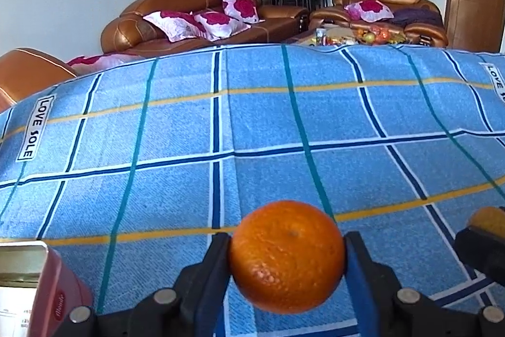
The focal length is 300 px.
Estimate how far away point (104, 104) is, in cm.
28.0
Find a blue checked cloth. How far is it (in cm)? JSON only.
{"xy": [154, 158], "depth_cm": 24.4}
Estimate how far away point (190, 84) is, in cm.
29.7
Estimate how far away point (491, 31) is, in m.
3.067
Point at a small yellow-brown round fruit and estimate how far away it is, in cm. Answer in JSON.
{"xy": [495, 221], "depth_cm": 11.4}
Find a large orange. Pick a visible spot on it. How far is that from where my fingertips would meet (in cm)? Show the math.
Where the fingertips would meet: at (286, 241), depth ≈ 13.1 cm
Large orange: at (288, 256), depth ≈ 9.8 cm
Forward = object depth − fingertip depth = 9.8 − 13.1 = -3.3 cm
Right of the fingertips ≈ 0.1 cm
Down from the fingertips ≈ -0.3 cm
Straight-line distance = √(forward² + right² + down²) = √((-3.3)² + 0.1² + (-0.3)²) = 3.3 cm
